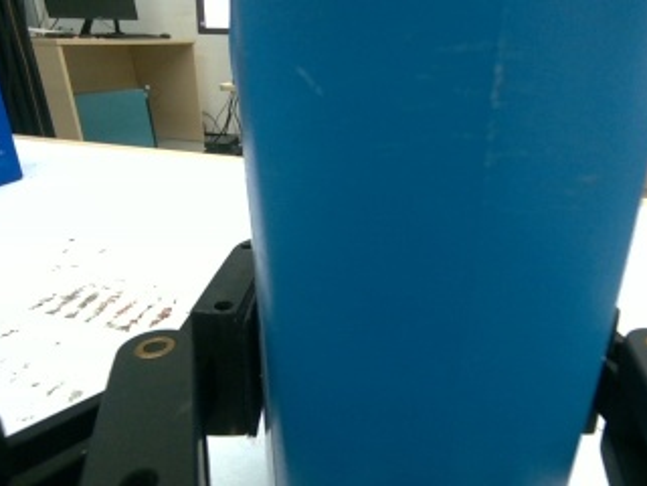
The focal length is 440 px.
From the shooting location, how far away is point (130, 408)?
58 mm

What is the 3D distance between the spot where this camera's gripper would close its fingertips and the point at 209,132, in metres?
3.29

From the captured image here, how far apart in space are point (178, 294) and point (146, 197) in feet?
0.57

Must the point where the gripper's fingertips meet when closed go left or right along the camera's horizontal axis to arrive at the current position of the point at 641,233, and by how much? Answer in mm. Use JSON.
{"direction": "right", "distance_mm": 219}

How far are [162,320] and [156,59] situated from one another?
125.18 inches

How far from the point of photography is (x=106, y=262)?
10.80 inches

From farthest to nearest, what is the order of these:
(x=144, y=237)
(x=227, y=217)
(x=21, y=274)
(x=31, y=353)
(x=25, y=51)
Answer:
1. (x=25, y=51)
2. (x=227, y=217)
3. (x=144, y=237)
4. (x=21, y=274)
5. (x=31, y=353)

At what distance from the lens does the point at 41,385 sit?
18.0 cm

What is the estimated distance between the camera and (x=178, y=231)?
0.31 metres

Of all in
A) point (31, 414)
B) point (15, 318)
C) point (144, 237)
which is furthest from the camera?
point (144, 237)

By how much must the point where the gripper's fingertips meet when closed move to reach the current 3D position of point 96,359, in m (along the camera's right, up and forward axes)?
(-0.112, -0.044, 0.082)

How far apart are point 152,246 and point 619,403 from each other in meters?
0.28

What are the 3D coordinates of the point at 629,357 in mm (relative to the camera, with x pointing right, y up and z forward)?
(49, -18, 67)

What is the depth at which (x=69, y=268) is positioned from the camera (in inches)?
10.53

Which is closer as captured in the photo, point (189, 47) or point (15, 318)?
point (15, 318)

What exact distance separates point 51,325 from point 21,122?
1.30 m

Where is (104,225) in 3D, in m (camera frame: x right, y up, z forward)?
(-0.158, 0.012, 0.324)

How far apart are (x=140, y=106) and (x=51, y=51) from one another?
64.6 centimetres

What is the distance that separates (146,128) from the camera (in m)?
2.88

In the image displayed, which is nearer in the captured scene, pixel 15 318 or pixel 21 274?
pixel 15 318

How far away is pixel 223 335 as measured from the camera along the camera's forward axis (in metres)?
0.07

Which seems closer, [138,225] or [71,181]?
[138,225]

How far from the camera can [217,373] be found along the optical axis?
0.08 m

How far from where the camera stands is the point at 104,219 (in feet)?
1.10

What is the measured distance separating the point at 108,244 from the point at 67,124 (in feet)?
7.96

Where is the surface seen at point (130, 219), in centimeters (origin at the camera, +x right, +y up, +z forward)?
(-14.3, 1.7, 33.4)

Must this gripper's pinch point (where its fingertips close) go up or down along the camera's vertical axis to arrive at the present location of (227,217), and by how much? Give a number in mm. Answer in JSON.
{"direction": "up", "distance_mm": 25}
